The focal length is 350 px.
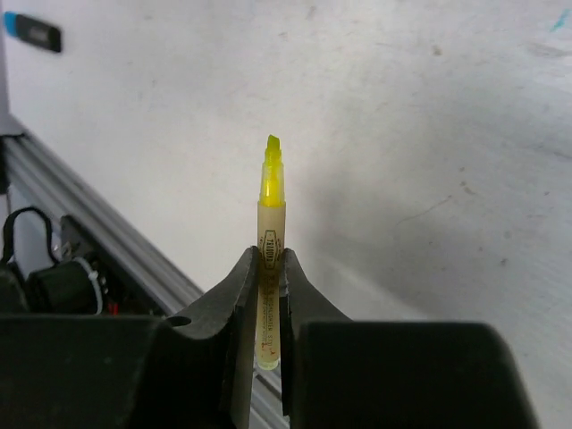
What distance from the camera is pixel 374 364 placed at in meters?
0.032

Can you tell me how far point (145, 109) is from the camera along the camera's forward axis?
0.275 metres

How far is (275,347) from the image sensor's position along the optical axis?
15.6 cm

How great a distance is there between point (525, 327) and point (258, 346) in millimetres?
112

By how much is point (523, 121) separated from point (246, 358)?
12.9 centimetres

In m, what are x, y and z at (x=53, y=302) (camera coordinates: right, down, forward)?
(-0.218, 0.078, 0.324)

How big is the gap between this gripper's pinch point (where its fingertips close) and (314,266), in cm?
5.9

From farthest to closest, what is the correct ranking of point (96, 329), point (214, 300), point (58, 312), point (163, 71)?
point (58, 312) → point (163, 71) → point (214, 300) → point (96, 329)

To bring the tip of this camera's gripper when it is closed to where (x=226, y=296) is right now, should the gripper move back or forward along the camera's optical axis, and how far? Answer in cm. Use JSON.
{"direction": "back", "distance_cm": 5.5}

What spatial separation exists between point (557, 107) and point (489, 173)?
0.100ft

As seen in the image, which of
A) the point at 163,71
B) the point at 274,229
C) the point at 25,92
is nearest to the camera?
the point at 274,229

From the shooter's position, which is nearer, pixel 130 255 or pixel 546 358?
pixel 546 358

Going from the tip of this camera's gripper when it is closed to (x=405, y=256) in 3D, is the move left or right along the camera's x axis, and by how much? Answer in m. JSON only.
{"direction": "right", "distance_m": 0.063}

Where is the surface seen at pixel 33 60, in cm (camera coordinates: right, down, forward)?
(-28.3, -17.8, 38.7)

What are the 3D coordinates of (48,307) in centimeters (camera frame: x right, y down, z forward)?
(-22.3, 8.3, 32.5)

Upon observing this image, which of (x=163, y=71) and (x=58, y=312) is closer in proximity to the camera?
(x=163, y=71)

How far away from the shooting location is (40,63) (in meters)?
0.378

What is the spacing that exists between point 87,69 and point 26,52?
147 mm

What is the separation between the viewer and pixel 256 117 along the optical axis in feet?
0.678

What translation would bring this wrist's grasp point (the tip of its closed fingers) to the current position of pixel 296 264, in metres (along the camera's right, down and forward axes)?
(0.010, 0.000, -0.022)

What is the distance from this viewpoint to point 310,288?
102 millimetres

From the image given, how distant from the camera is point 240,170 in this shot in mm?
223

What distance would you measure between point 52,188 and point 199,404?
47.6 centimetres

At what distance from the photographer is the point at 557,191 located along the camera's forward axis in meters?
0.126

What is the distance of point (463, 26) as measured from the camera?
0.133m

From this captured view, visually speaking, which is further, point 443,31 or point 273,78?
point 273,78

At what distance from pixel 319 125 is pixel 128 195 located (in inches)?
8.41
